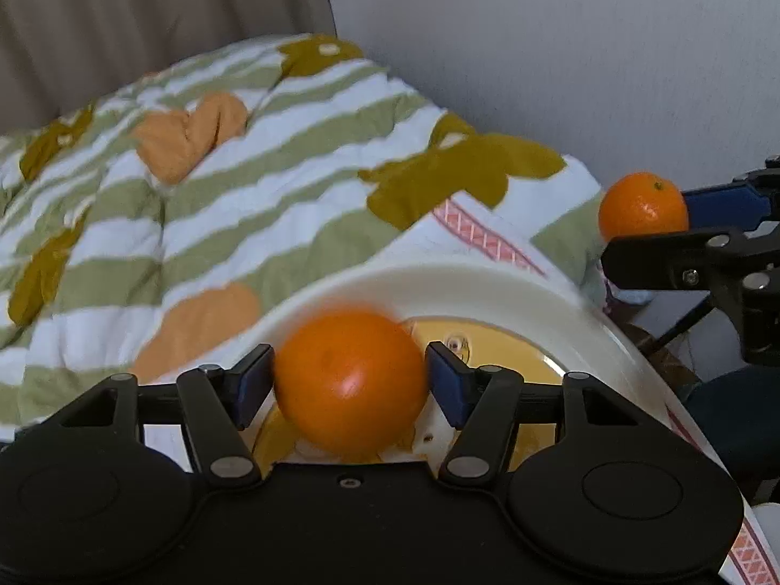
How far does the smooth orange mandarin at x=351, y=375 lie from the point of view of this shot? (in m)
0.13 meters
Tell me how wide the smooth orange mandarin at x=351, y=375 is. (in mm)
54 millimeters
